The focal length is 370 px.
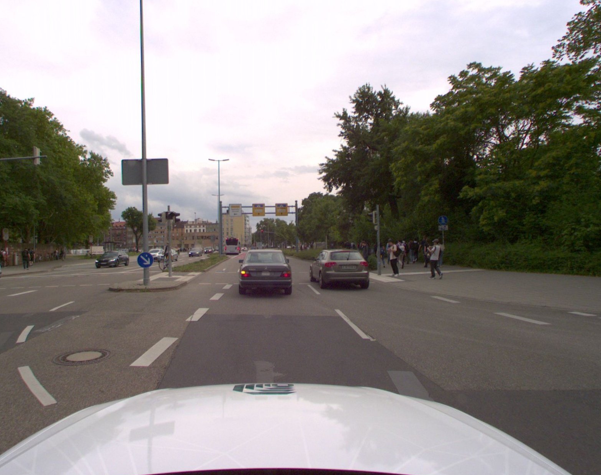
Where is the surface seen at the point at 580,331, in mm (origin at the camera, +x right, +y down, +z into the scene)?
(4819, 1622, 7096)

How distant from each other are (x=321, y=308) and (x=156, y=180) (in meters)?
8.36

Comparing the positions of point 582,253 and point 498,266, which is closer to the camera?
point 582,253

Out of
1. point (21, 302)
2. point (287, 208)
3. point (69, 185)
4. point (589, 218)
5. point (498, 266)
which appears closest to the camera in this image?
point (21, 302)

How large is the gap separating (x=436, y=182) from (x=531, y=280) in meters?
11.1

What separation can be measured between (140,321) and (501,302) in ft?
30.5

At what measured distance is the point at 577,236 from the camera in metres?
17.0

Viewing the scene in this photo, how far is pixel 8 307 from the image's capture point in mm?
8651

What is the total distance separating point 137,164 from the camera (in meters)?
13.5

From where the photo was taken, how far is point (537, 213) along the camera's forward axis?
64.7 feet

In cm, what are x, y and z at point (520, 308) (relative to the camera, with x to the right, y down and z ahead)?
(521, 171, 963)

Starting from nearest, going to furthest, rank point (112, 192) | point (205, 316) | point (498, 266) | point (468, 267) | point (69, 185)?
1. point (205, 316)
2. point (498, 266)
3. point (468, 267)
4. point (69, 185)
5. point (112, 192)

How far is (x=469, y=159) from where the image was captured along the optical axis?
1133 inches

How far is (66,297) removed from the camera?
10260 millimetres

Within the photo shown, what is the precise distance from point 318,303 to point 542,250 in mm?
12527

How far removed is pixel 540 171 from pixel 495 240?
4.39 m

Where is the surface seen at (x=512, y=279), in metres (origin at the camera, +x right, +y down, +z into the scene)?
(7.99, 1.59, 15.32)

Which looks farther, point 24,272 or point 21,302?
point 24,272

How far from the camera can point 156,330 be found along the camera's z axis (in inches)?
250

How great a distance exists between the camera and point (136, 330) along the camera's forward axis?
244 inches

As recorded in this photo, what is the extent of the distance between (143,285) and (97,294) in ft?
5.58

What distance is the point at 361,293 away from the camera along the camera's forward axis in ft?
40.4

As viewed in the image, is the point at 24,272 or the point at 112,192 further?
the point at 112,192
